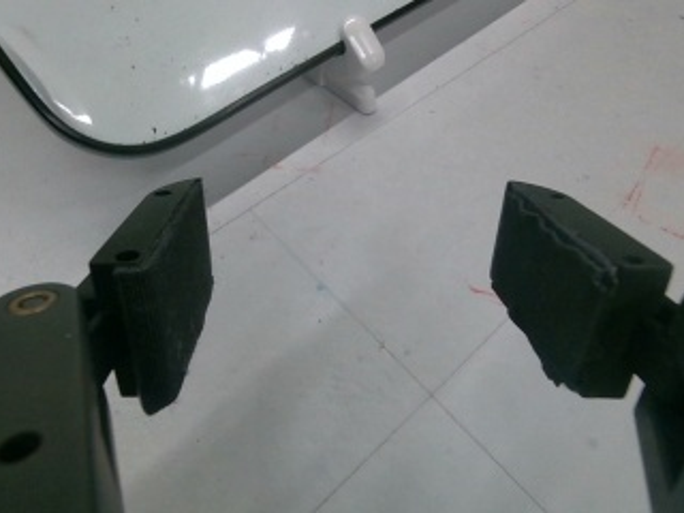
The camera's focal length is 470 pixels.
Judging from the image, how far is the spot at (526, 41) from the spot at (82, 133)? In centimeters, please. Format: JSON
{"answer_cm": 21.5}

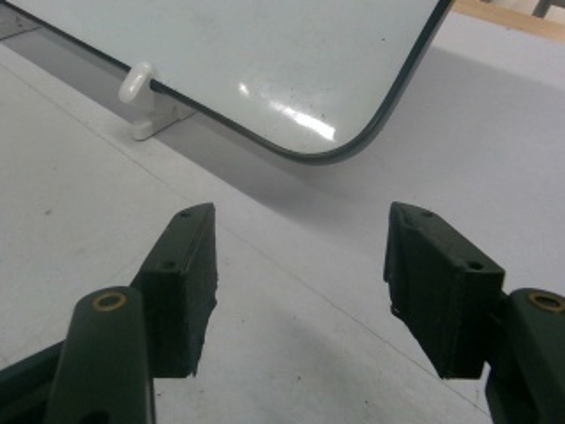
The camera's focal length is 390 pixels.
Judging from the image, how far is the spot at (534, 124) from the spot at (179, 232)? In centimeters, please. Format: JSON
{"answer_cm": 23.7}

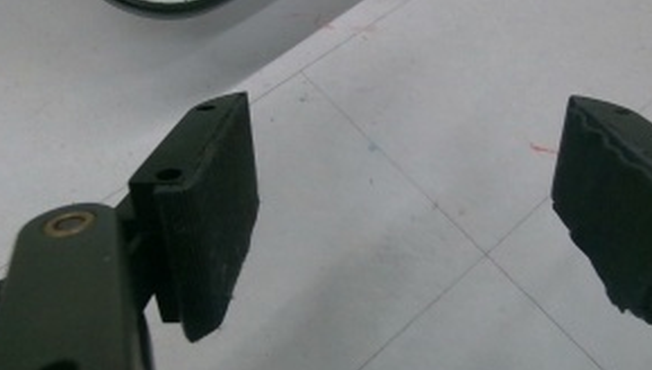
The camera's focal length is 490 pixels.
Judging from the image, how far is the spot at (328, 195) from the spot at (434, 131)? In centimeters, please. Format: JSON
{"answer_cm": 4.2}

